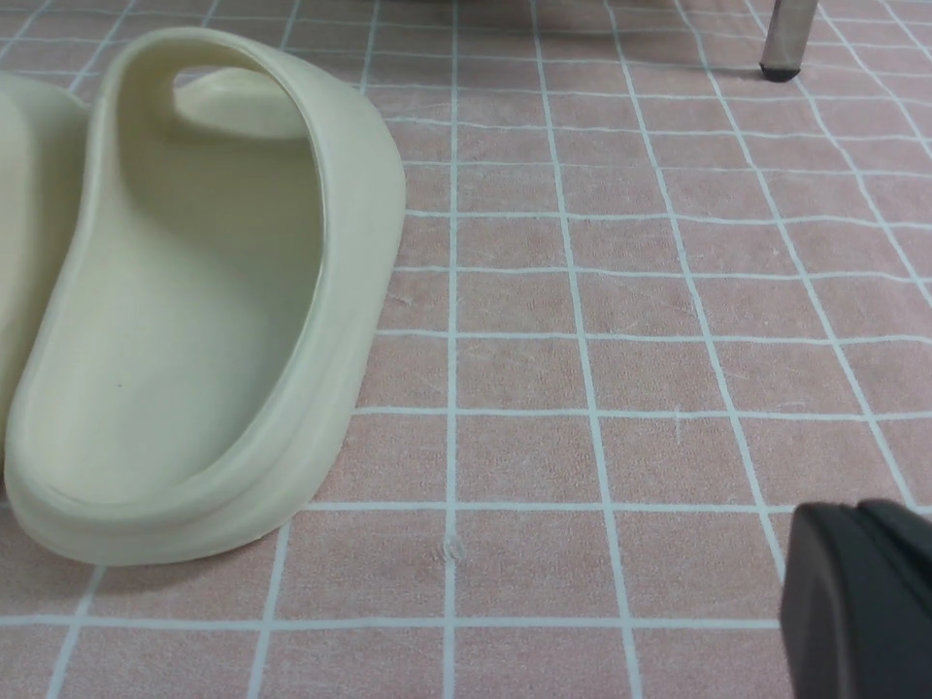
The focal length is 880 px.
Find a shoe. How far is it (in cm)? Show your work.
Pixel: (189, 386)
Opposite edges: (62, 272), (367, 355)
Apparent size = √((367 − 62)² + (355 − 272)²) = 316 px
Physical size ≈ 9.7 cm
Distance from the camera = focal length × physical size ÷ apparent size = 880 × 9.7 ÷ 316 = 27.0 cm
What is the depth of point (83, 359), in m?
0.269
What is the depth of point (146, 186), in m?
0.323
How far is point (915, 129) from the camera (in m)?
0.467
